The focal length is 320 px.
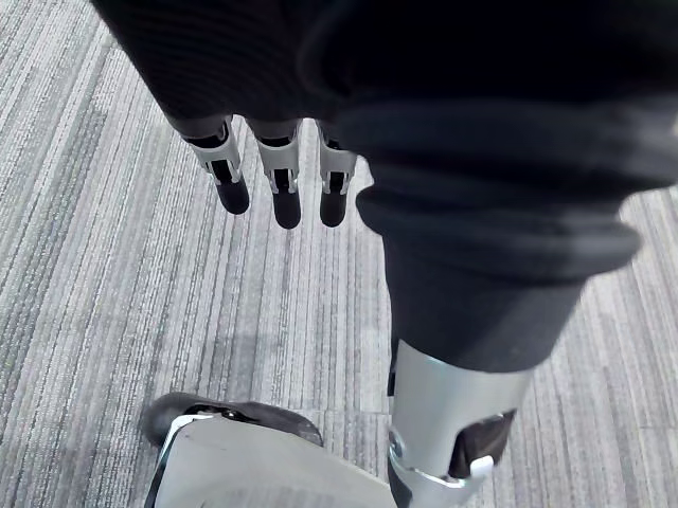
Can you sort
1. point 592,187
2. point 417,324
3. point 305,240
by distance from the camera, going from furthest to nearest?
point 305,240, point 417,324, point 592,187

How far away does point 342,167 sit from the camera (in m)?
0.145

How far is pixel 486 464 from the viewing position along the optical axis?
8.8cm

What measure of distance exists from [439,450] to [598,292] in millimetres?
609

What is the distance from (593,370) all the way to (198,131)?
61.8cm

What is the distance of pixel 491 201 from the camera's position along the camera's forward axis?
0.054 metres

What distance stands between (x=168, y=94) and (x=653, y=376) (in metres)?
0.750

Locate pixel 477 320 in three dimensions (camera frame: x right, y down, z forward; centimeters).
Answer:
(2.6, 1.1, 6.3)

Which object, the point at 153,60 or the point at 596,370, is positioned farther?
the point at 596,370

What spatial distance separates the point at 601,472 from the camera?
1.488 feet

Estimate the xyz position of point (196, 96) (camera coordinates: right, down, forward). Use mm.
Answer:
(-35, -39, 74)

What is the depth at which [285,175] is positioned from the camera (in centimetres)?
15.7

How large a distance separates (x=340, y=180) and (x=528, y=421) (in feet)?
1.512

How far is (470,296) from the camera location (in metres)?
0.062

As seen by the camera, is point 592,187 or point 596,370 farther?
point 596,370

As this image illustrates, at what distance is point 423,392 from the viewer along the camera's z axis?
0.076 m

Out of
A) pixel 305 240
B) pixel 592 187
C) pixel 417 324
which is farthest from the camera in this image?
pixel 305 240

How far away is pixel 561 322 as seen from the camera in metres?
0.068

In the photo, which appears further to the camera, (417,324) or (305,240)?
(305,240)

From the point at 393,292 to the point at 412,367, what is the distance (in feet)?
0.060

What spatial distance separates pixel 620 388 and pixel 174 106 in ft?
2.218

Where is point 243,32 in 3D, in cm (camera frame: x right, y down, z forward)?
(-1.8, -4.0, 5.5)

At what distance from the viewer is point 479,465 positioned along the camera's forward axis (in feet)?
0.283
